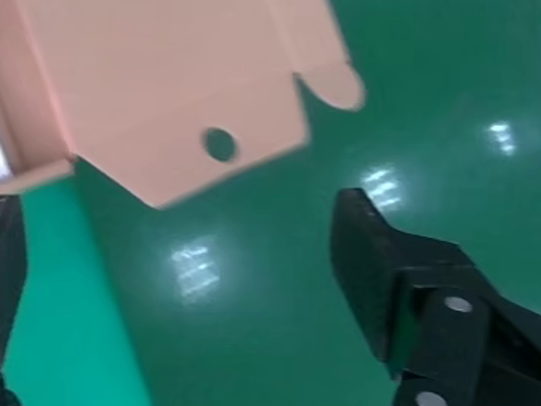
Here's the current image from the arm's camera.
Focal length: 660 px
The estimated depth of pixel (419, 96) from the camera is 67.7cm.
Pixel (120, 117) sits 35.9cm from the camera.
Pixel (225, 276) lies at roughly 46.8cm from the camera.
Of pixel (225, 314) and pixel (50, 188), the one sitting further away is pixel (225, 314).
